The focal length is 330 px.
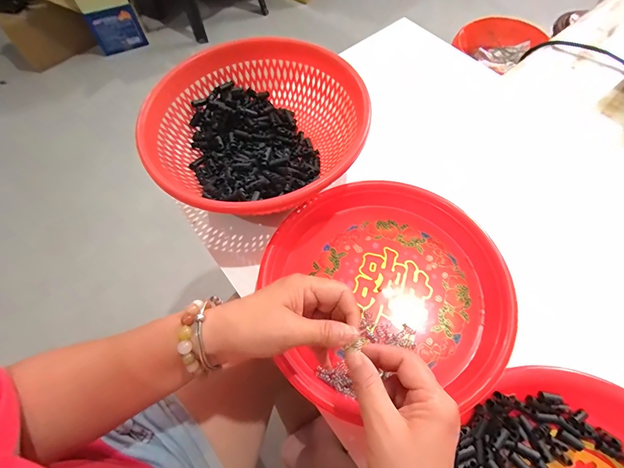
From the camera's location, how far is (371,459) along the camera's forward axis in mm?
211

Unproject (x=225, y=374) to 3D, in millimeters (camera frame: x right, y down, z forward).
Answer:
(-105, 169, 392)

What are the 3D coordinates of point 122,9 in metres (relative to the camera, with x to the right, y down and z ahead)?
(-0.729, -0.862, 1.251)

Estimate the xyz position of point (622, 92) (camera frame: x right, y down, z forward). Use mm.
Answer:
(492, -224, 516)

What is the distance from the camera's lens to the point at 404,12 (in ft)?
4.864

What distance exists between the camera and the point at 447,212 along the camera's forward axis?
38.5 cm

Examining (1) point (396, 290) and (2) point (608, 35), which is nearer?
(1) point (396, 290)

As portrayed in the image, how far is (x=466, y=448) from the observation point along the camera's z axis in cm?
28.1

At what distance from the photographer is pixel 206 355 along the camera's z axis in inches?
9.80

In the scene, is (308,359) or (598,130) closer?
(308,359)

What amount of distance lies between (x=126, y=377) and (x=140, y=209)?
46.33 inches

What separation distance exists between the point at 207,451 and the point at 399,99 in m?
0.604

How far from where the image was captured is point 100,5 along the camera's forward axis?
1.215 m

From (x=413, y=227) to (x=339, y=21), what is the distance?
1276 mm

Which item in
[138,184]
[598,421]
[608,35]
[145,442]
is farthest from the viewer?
[138,184]

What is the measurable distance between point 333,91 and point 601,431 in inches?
17.54

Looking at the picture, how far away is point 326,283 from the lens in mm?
266

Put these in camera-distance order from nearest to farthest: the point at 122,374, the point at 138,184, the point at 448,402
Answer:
the point at 448,402 < the point at 122,374 < the point at 138,184

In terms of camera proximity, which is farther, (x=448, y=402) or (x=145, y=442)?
(x=145, y=442)

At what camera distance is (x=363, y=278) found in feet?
1.200

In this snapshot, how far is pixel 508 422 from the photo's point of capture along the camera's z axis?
0.951 ft

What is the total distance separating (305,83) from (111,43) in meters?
1.447

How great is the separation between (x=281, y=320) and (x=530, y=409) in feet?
0.804
